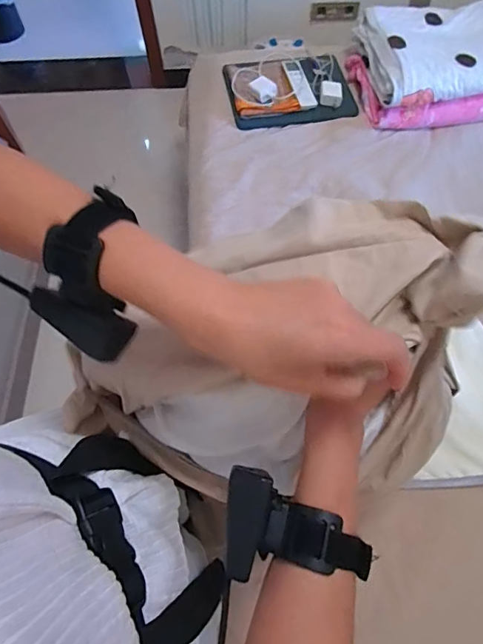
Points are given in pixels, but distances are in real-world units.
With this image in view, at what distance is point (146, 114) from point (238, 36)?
20.79 inches

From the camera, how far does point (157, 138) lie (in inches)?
77.05

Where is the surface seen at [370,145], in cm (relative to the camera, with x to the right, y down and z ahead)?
(33.1, -45.3, 109.4)

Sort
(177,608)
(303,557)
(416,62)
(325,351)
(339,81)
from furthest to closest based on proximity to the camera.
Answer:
1. (339,81)
2. (416,62)
3. (177,608)
4. (303,557)
5. (325,351)

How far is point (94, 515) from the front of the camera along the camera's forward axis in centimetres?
33.7

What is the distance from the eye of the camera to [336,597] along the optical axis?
30.9 centimetres

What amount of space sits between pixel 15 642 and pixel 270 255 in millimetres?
260

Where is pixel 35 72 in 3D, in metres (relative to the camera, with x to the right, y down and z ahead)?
(-1.040, -1.265, 2.184)

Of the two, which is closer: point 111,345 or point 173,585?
point 111,345

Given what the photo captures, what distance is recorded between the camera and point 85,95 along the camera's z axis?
2047mm

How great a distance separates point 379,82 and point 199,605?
1.151 metres

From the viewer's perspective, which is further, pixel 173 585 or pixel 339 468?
pixel 173 585

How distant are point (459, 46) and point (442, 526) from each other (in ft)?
3.631

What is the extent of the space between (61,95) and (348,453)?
2.272 metres

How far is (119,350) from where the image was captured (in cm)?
30.6

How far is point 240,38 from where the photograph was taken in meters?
1.812

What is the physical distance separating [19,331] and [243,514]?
3.673 feet

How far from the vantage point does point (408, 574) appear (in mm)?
726

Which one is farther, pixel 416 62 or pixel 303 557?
pixel 416 62

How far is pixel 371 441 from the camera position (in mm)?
381

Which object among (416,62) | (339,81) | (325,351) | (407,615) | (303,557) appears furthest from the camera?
(339,81)

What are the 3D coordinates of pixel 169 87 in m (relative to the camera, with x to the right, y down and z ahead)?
(-0.344, -1.128, 2.059)

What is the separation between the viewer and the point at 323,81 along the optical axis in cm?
115.1
